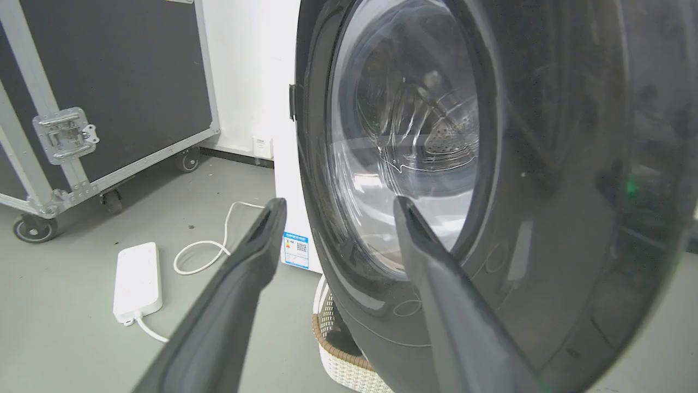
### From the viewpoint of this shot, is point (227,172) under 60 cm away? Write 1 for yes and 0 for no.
0

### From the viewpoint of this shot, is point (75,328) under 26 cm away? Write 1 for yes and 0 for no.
0

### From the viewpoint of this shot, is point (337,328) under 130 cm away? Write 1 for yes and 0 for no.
1

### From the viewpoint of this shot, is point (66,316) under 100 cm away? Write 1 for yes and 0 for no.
1

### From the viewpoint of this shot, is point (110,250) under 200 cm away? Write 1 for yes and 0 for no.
1

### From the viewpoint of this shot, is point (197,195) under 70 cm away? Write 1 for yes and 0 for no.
0

